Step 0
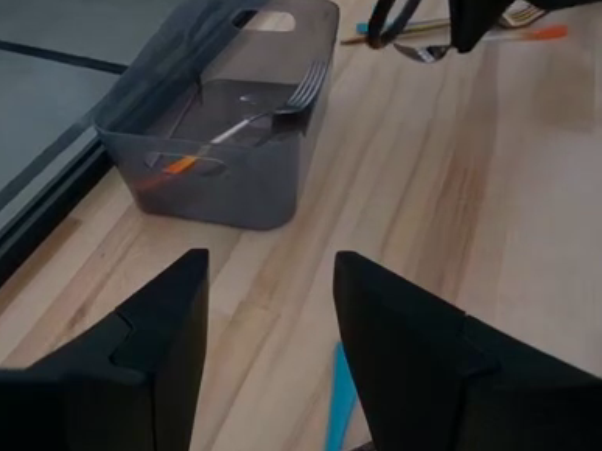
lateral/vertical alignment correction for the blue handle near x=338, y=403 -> Adjust 4.3 cm right and 13.7 cm down.
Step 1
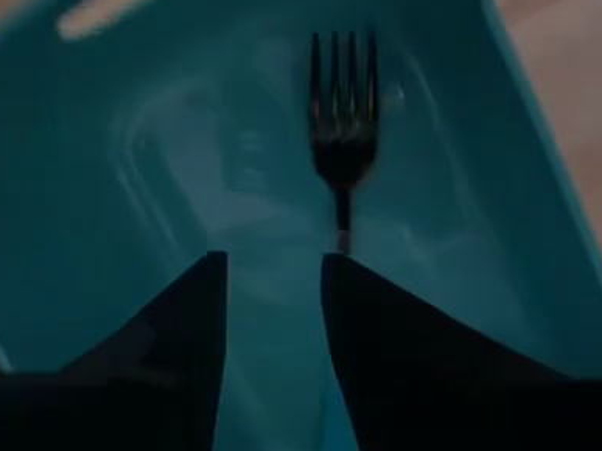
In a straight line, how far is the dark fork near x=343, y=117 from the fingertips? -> 8.1 cm.
